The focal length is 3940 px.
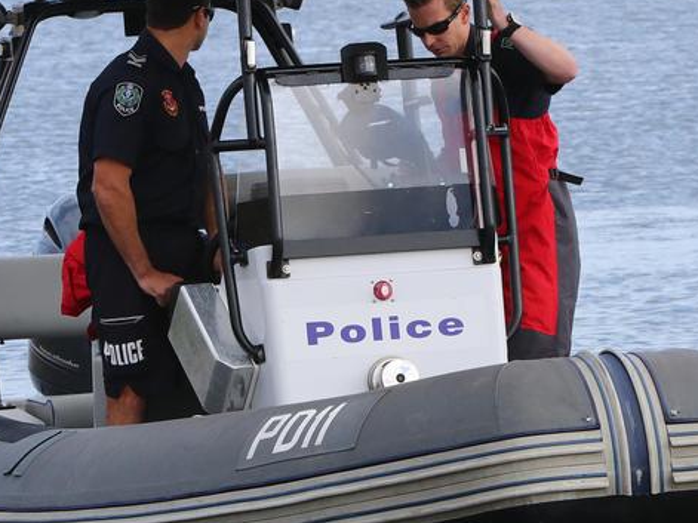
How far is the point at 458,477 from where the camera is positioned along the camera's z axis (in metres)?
7.86

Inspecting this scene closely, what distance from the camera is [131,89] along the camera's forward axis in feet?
30.4

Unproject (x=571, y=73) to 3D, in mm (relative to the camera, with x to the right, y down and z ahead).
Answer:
(537, -455, 9523)

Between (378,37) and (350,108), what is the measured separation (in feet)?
132

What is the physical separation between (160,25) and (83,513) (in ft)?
4.18

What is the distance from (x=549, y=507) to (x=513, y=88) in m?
2.04

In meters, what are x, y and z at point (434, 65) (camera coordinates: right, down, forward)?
(0.20, -0.45, 9.07)

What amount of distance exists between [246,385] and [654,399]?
4.82 ft

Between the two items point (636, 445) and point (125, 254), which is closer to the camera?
point (636, 445)

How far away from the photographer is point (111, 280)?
9484 mm

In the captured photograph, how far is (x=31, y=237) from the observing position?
2297cm

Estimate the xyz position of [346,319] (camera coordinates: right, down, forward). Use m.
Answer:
(-0.01, 0.13, 8.84)

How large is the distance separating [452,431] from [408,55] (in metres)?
2.66

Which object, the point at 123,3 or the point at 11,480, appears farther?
the point at 123,3

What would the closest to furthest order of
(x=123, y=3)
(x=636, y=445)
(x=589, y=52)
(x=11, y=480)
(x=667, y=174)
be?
(x=636, y=445) → (x=11, y=480) → (x=123, y=3) → (x=667, y=174) → (x=589, y=52)

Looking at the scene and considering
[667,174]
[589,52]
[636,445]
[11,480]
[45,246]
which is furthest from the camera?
[589,52]

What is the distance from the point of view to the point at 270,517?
8.24 metres

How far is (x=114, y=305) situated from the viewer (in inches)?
373

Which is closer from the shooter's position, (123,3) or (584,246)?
(123,3)

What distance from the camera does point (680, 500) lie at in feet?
25.6

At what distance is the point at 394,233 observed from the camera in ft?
29.3

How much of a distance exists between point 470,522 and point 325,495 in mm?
362

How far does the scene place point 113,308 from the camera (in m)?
9.48
